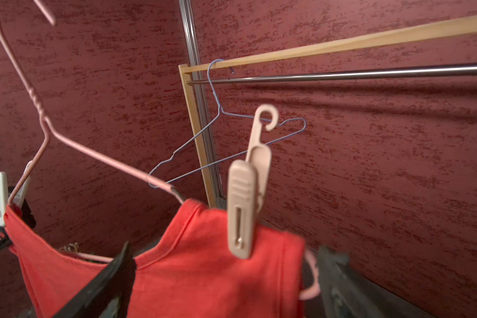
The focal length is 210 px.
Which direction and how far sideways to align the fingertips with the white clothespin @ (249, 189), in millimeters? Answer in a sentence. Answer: The side offset from the fingertips to the white clothespin @ (249, 189) works out to 11 mm right.
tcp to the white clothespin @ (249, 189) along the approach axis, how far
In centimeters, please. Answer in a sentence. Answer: The approach depth from the fingertips to the white clothespin @ (249, 189) is about 1.5 cm.
